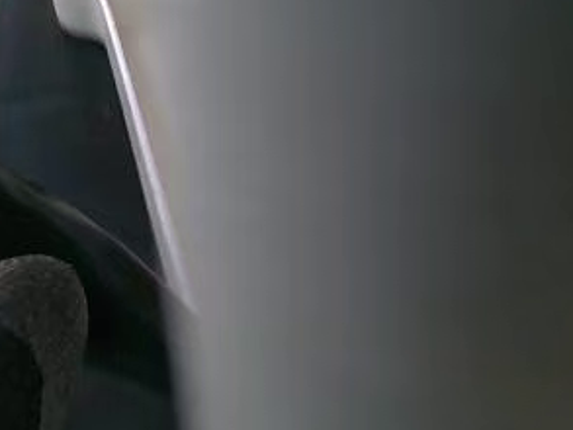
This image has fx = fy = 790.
(1) Please tell me the depth of the point at 14,405 as seen from the camera.
Options: 7.2 centimeters | 4.1 centimeters | 2.3 centimeters
Solution: 7.2 centimeters
(2) Calculate the distance from the point at 57,278 to the point at 59,387.
Options: 2.4 centimeters | 6.5 centimeters | 3.9 centimeters
Solution: 2.4 centimeters
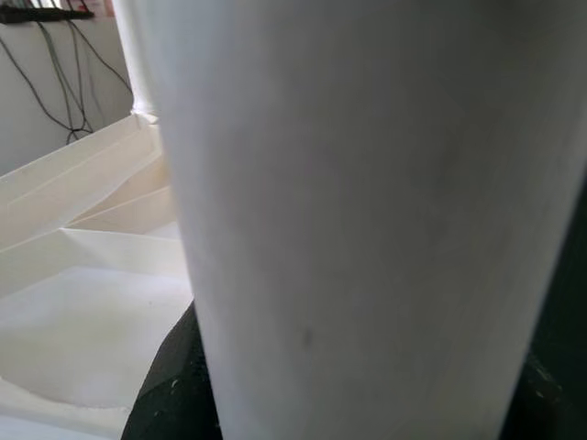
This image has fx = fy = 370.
(3) Please tell me the depth of the leg near 367,220 as seen from the camera.
Options: 7.4 centimeters | 2.9 centimeters | 12.0 centimeters | 4.6 centimeters
Solution: 4.6 centimeters
(4) Calculate the distance from the leg near 367,220 to the point at 154,391.
Options: 4.6 centimeters | 1.2 centimeters | 2.3 centimeters | 9.2 centimeters
Solution: 4.6 centimeters
